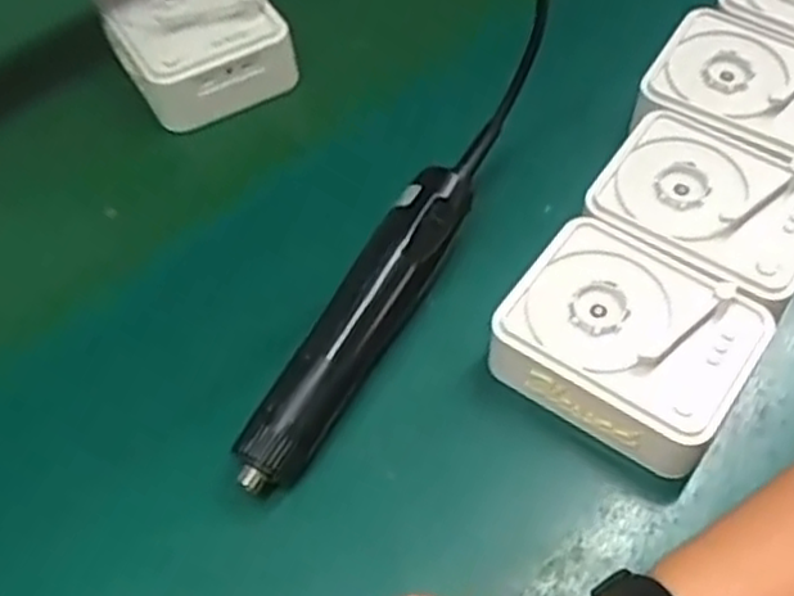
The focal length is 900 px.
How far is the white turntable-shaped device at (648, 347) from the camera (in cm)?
48.5
